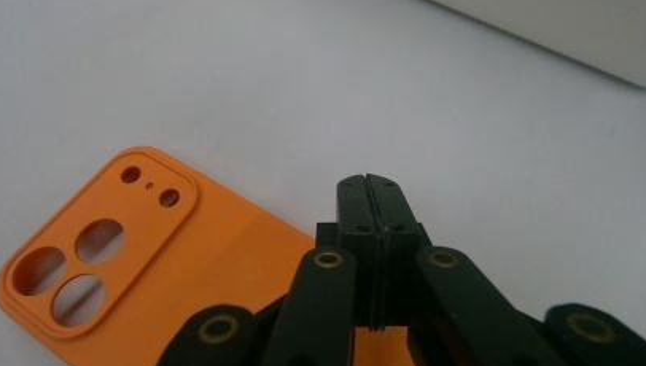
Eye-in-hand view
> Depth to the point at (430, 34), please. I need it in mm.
192
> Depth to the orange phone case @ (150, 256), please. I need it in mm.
119
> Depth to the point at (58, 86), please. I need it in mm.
172
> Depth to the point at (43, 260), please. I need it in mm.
122
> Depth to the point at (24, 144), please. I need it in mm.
156
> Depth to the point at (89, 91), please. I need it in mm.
171
